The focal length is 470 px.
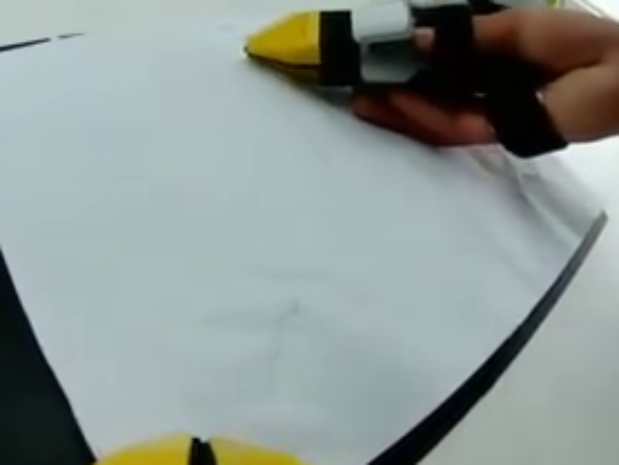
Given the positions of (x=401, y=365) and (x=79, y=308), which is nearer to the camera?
(x=79, y=308)

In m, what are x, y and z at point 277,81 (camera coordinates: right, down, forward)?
(-0.018, -0.094, 0.281)

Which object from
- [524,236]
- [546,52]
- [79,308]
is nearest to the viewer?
[79,308]

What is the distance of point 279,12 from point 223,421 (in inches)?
15.88

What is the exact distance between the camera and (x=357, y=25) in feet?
0.754

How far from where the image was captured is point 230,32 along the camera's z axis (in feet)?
1.062

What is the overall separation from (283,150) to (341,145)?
0.035 metres

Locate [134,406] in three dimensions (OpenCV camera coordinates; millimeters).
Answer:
(-48, 50, 121)

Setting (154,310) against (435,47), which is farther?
(435,47)

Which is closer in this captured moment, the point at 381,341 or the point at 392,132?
the point at 381,341

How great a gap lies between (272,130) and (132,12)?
7.94 inches

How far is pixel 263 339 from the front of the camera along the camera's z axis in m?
0.151

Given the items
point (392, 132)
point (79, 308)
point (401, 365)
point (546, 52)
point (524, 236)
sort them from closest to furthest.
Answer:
1. point (79, 308)
2. point (401, 365)
3. point (546, 52)
4. point (524, 236)
5. point (392, 132)

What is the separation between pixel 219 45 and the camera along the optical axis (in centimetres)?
30.2

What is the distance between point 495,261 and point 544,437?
8.6cm

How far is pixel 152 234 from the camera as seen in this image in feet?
0.553

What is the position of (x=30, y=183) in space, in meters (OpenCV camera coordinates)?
(-0.114, -0.020, 0.168)

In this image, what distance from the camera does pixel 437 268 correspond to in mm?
199

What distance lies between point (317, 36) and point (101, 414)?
0.213 m

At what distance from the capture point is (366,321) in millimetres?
167

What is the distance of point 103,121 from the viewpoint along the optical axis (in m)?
0.210

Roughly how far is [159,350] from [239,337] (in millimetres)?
26

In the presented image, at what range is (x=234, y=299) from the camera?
159 millimetres
